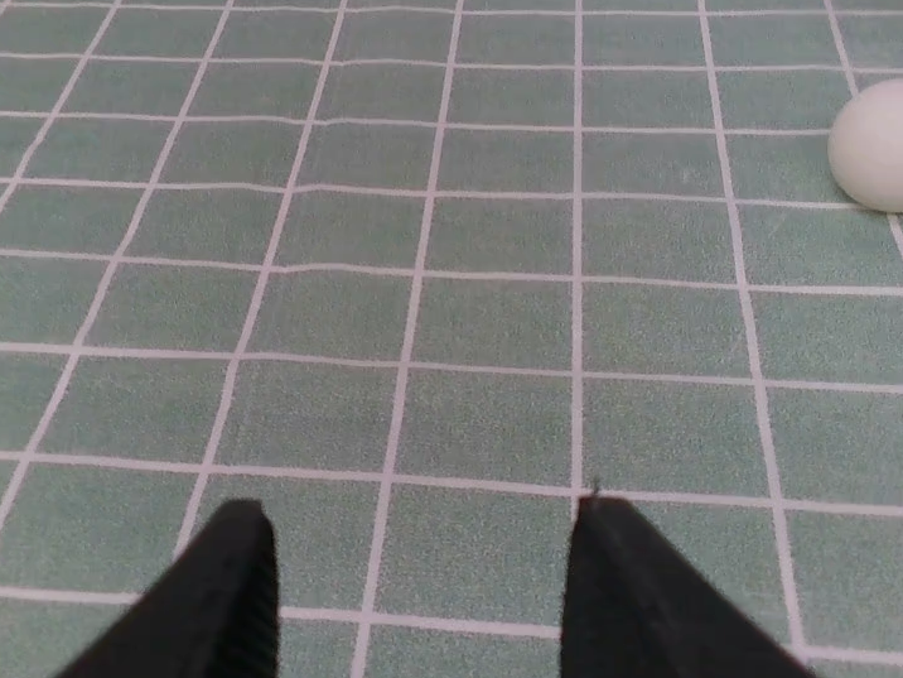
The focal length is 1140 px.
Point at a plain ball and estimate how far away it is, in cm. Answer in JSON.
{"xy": [899, 134], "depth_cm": 34.0}
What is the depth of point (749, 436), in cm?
30.0
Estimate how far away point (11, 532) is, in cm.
28.9
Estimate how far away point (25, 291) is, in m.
0.35
